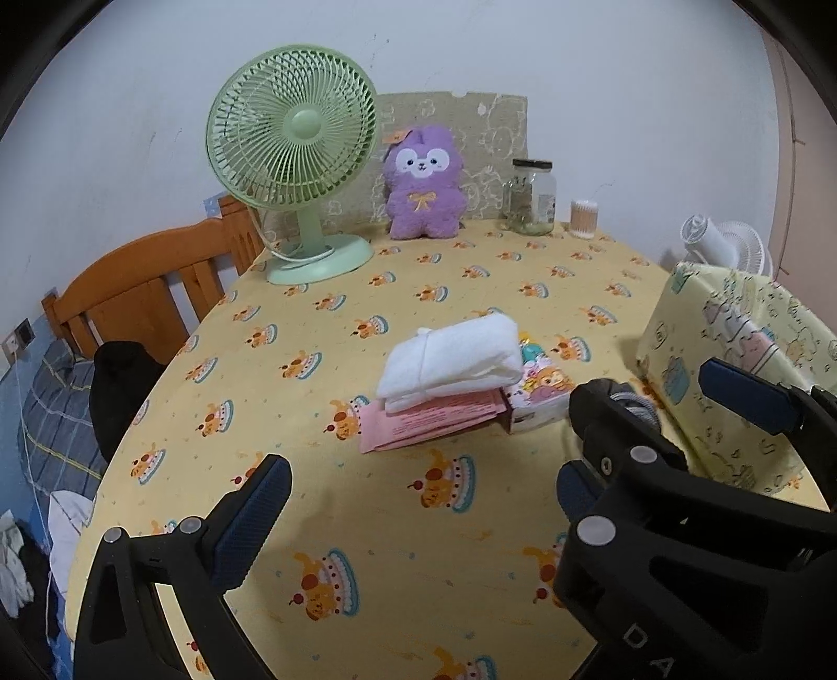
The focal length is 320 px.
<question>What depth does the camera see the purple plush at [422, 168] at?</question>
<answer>about 467 mm</answer>
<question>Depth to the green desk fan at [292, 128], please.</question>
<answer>about 256 mm</answer>
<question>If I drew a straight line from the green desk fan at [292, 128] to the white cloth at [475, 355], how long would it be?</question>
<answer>about 311 mm</answer>
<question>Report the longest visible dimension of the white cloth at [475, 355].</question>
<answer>about 84 mm</answer>
